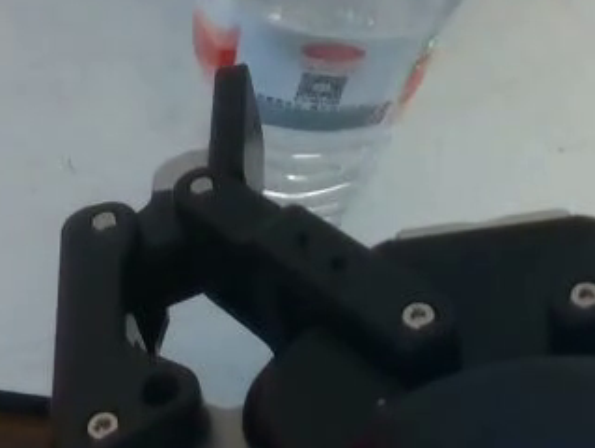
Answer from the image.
<question>Give the range difference of pixel [28, 363] relative to pixel [370, 243].</question>
<answer>Just about 14.7 cm.</answer>
<question>What depth would a depth sensor at the camera report for pixel [107, 116]?</question>
<answer>It's roughly 41.3 cm from the lens.</answer>
<question>Assess if pixel [215, 437] is at a larger distance from the camera than pixel [185, 75].</question>
<answer>No</answer>
<question>Ranking pixel [36, 385] and pixel [15, 118] by distance from the camera, which comes out farther?</question>
<answer>Pixel [36, 385] is further away.</answer>
<question>Estimate how far pixel [28, 363] lies from pixel [107, 116] in the physical scene.</question>
<answer>Best guess: 35.3 cm.</answer>
<question>How far is pixel [185, 75] located from pixel [370, 243]?</question>
<answer>About 21.3 cm.</answer>
